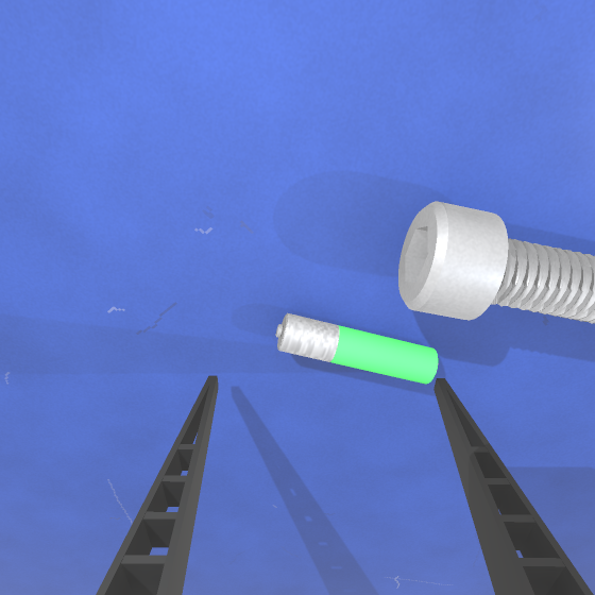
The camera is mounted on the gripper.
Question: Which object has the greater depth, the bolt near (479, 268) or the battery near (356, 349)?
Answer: It would be the battery.

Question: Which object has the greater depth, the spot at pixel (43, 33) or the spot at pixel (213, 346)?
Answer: It would be the spot at pixel (213, 346).

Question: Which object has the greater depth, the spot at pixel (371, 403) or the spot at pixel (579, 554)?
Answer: It would be the spot at pixel (579, 554).

